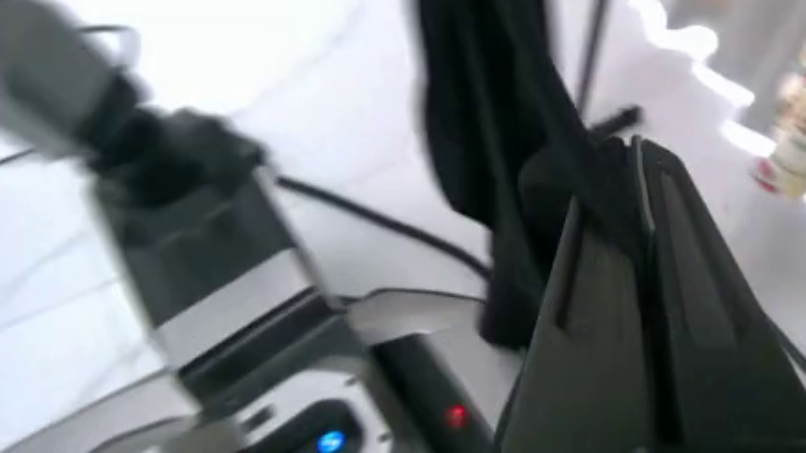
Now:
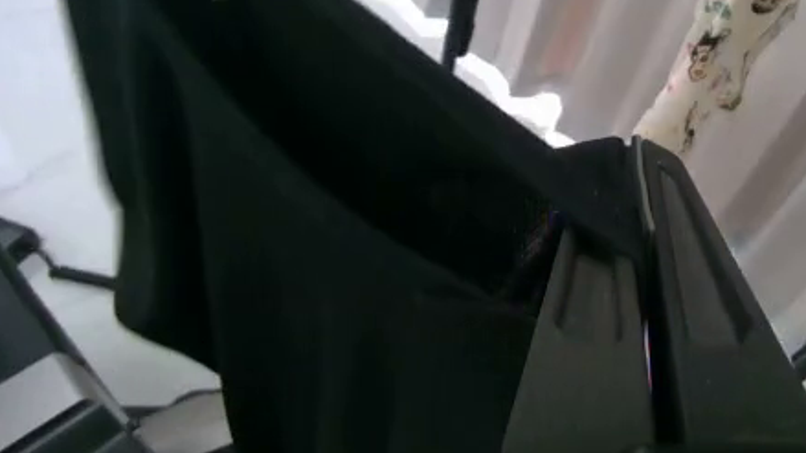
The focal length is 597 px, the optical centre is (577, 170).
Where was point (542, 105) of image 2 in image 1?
[698, 39]
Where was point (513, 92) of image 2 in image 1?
[669, 25]
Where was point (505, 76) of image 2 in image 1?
[664, 8]
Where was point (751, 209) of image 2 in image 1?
out of view
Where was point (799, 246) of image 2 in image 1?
out of view
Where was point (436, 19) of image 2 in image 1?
out of view
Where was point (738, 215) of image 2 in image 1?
out of view
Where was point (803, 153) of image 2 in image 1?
out of view
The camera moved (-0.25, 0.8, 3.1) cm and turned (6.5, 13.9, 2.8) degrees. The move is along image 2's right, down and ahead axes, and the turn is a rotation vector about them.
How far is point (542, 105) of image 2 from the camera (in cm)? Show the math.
In image 1: (698, 39)
Lens distortion: small
Corrected for the turn = (698, 39) rotated by (-6.5, -13.9, -2.8) degrees = (546, 108)
Shift in x = 546 - 542 = 4 px, too small to triangulate
Depth ≈ 162.4 cm
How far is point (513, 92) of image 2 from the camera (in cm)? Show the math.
In image 1: (669, 25)
Lens distortion: small
Corrected for the turn = (669, 25) rotated by (-6.5, -13.9, -2.8) degrees = (517, 95)
Shift in x = 517 - 513 = 4 px, too small to triangulate
Depth ≈ 162.4 cm
